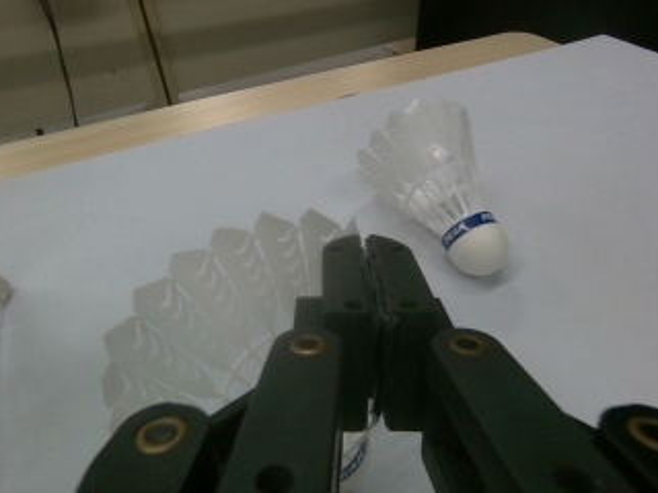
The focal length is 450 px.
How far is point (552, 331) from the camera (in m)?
0.18
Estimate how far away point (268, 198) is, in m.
0.26
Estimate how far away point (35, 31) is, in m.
1.06
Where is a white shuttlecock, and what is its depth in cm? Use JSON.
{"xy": [416, 159], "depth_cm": 20.4}
